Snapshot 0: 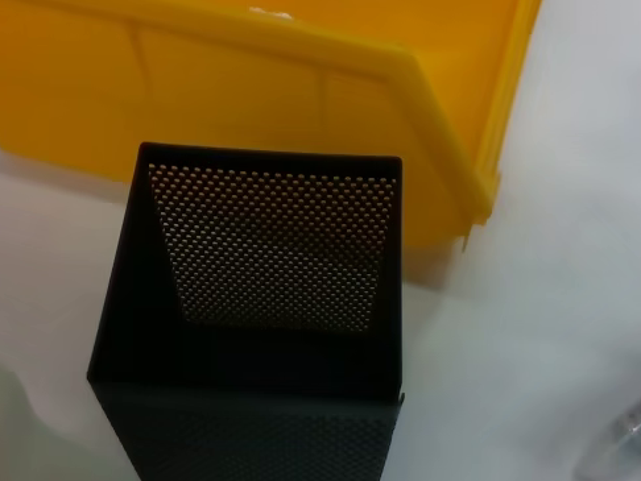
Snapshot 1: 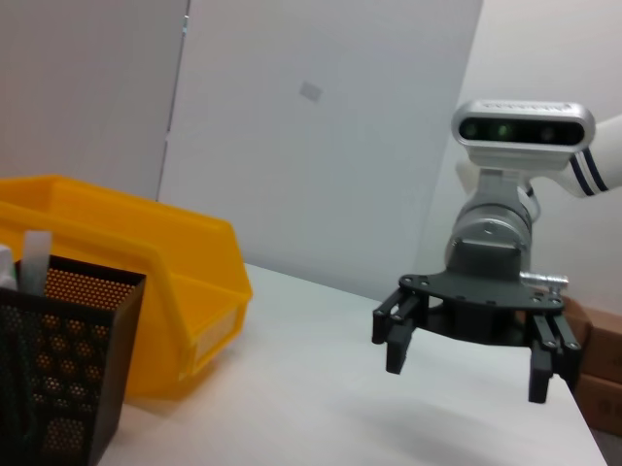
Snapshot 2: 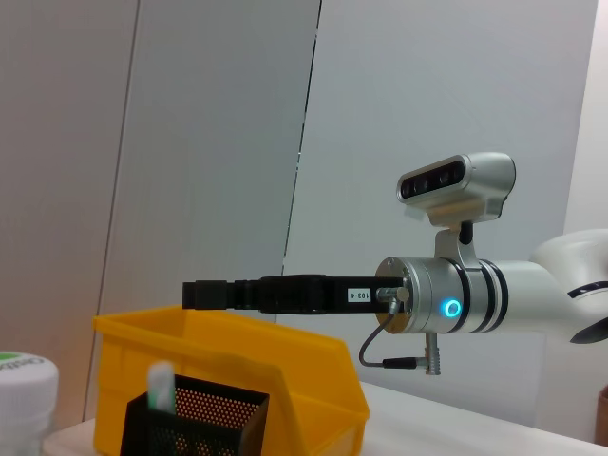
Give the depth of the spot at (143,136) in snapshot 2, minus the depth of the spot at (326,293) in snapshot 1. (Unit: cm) -21.8 cm
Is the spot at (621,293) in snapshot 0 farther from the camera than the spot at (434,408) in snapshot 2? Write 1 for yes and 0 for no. 0
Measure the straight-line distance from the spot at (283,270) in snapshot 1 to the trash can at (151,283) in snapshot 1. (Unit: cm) ~50.8 cm
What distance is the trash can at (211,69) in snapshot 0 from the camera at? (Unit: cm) ~26.5 cm
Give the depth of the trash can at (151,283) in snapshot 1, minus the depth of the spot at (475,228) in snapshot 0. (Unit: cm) 7.2 cm
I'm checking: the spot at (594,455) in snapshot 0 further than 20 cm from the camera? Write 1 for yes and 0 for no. 1
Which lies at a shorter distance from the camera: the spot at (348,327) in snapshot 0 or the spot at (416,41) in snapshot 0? the spot at (348,327) in snapshot 0
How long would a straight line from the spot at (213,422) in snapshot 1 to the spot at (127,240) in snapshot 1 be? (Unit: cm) ~14.9 cm
